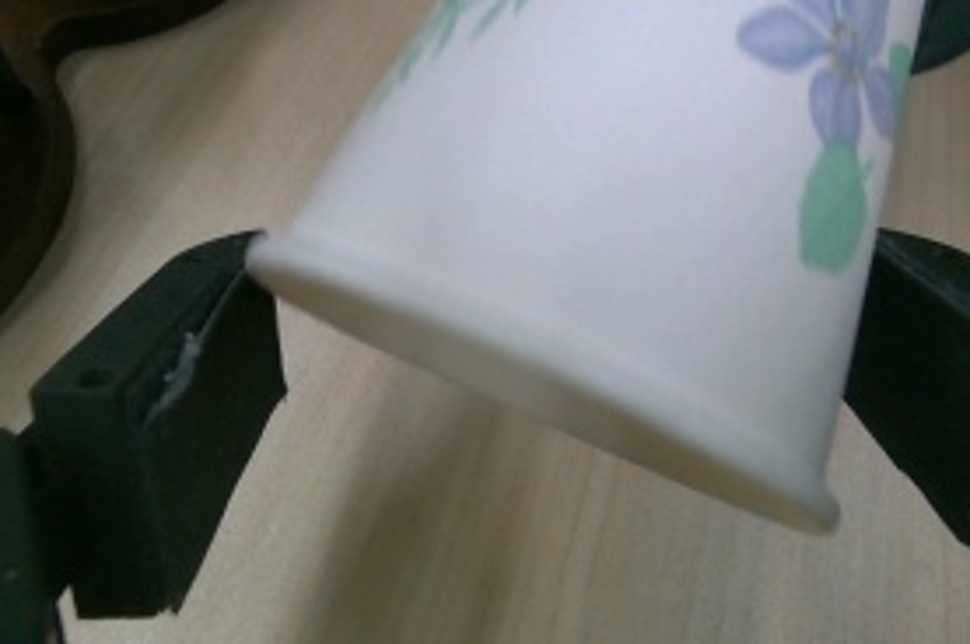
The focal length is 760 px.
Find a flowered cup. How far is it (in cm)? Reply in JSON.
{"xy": [583, 229], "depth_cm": 6.3}
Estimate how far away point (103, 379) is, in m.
0.066
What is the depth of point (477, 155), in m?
0.068
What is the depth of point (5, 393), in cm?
13.9
